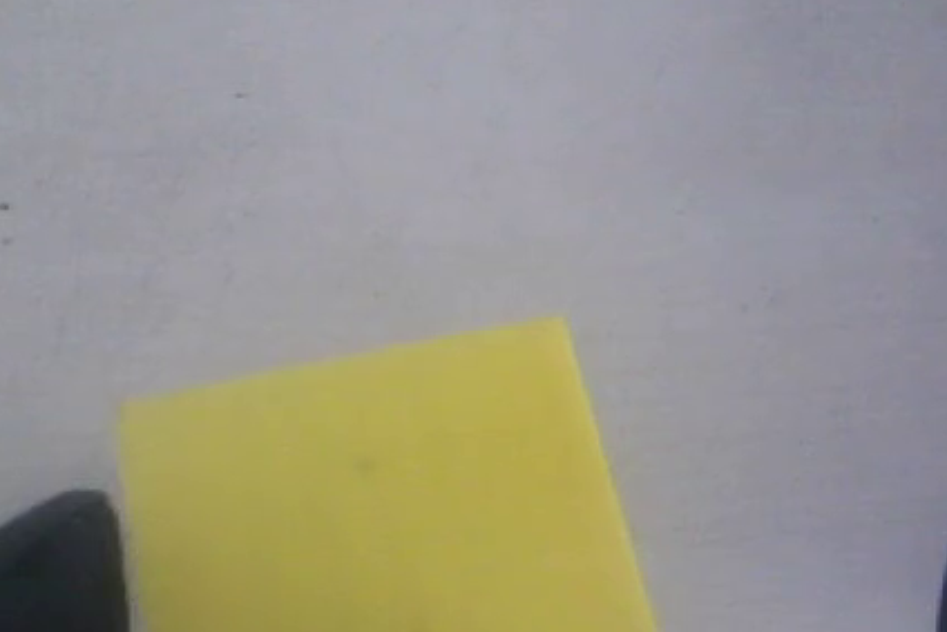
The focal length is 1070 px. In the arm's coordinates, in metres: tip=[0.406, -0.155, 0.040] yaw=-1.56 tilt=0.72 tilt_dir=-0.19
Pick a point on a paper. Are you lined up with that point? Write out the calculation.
Paper: at (396, 606)
Spot straight below the gripper: (522, 603)
Offset right in the image ~ -0.016 m
Offset up in the image ~ -0.001 m
Image right, in the arm's axes = (cos(yaw), sin(yaw)) = (cos(-1.56), sin(-1.56)) = (0.011, -1.000)
Image up, in the arm's axes = (-sin(yaw), cos(yaw)) = (1.000, 0.011)
Move = offset right * image right + offset up * image up = -0.016 * (0.011, -1.000) + (-0.001) * (1.000, 0.011) = (-0.001, 0.016) m
Goal = tip + move = (0.406, -0.155) + (-0.001, 0.016) = (0.405, -0.139) m
Length of the move = sqrt((-0.001)**2 + 0.016**2) = 0.016 m
Lined up (within 0.02 m)? 0.016 < 0.02, so yes
